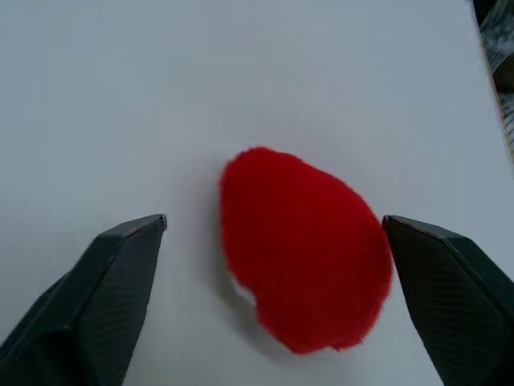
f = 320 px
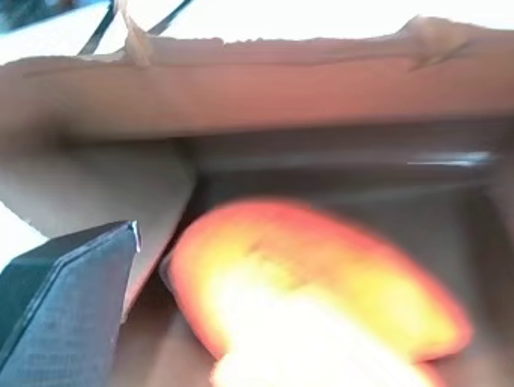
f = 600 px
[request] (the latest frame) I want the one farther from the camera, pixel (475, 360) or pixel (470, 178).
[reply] Between pixel (470, 178) and pixel (475, 360), the one that lies farther from the camera is pixel (470, 178).
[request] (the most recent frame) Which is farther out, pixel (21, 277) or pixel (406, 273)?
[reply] Ranking pixel (21, 277) and pixel (406, 273) by depth, the farther comes out as pixel (406, 273).
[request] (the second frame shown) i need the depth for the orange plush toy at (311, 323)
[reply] From where the picture was taken, the orange plush toy at (311, 323) is about 17.8 cm away.
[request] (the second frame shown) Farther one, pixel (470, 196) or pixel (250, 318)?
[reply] When pixel (470, 196) and pixel (250, 318) are compared by camera distance, the farther is pixel (470, 196).
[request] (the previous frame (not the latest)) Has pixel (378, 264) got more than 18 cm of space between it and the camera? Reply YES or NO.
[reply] NO
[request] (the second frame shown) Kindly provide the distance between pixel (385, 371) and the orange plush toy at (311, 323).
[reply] From pixel (385, 371) to the orange plush toy at (311, 323) it is 2.6 cm.
